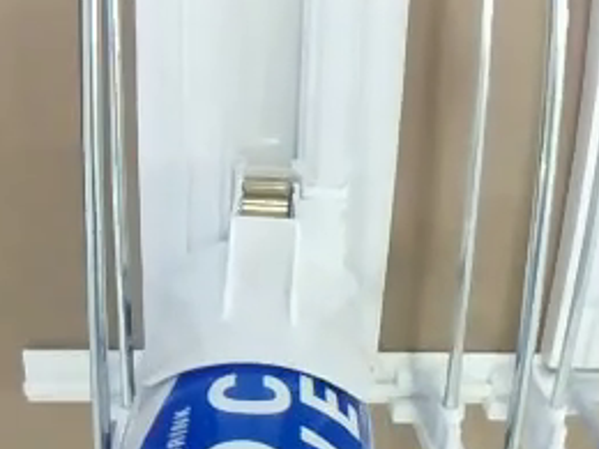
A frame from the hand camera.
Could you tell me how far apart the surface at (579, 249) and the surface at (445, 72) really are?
61 mm

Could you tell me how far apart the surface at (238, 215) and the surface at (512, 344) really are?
95 mm

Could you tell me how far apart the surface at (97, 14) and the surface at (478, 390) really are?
148 mm

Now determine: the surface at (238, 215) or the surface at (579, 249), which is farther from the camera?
the surface at (579, 249)

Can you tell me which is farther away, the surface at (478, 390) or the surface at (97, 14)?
the surface at (478, 390)

